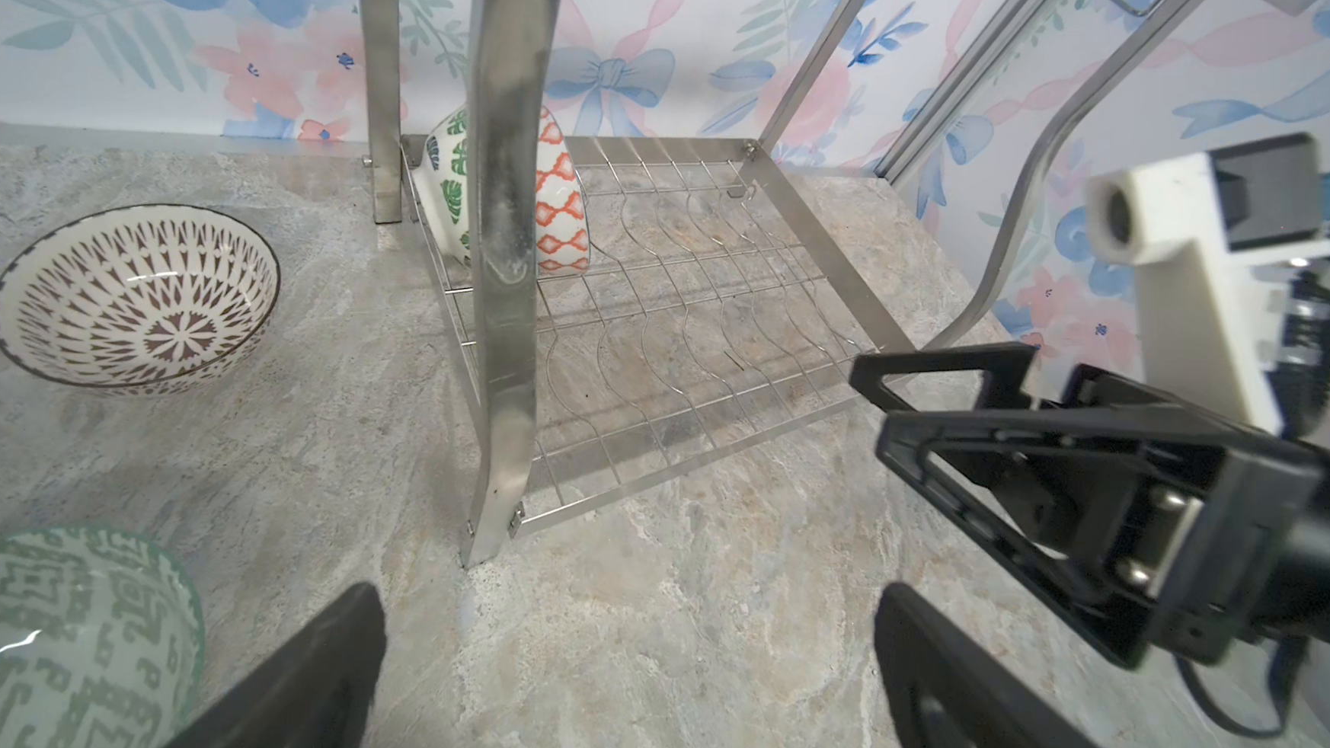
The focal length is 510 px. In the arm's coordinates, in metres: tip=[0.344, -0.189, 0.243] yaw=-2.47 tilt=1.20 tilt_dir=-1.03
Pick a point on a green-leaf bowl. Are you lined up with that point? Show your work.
Green-leaf bowl: at (449, 179)
Where the gripper would land if lowered straight down: (488, 725)
Error right in the image ≈ -0.077 m
Error up in the image ≈ 0.234 m
Image right, in the arm's axes = (cos(yaw), sin(yaw)) = (cos(-2.47), sin(-2.47)) = (-0.783, -0.622)
Image up, in the arm's axes = (-sin(yaw), cos(yaw)) = (0.622, -0.783)
Move = error right · image right + error up · image up = -0.077 · (-0.783, -0.622) + 0.234 · (0.622, -0.783) = (0.206, -0.135) m
Goal = tip + move = (0.344, -0.189) + (0.206, -0.135) = (0.550, -0.324) m
Distance to move = √(0.206² + (-0.135)²) = 0.246 m
Lined up (within 0.02 m)? 0.246 ≥ 0.02, so no
